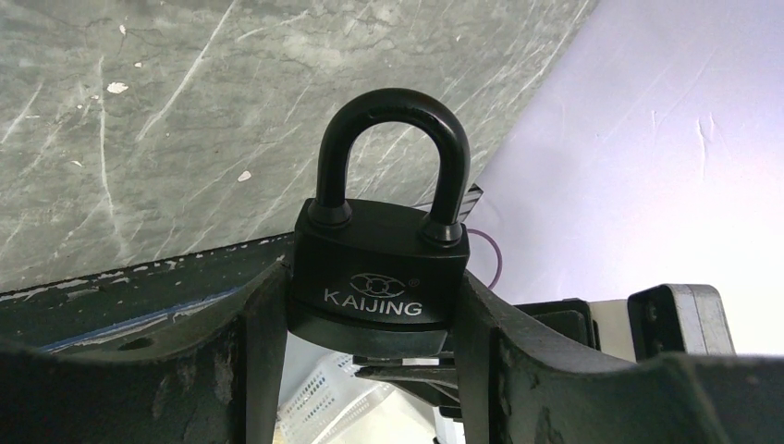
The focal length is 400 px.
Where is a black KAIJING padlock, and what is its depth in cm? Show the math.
Pixel: (379, 252)
Endpoints: (300, 215), (464, 230)
Size in the image = √((464 − 300)² + (230 − 215)²) = 165 px
Real size ≈ 5.1 cm
Depth = focal length × real size / size in the image = 400 × 5.1 / 165 = 12.4 cm
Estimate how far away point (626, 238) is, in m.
0.569
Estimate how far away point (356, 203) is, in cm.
13.0
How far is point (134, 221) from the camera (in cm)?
25.2
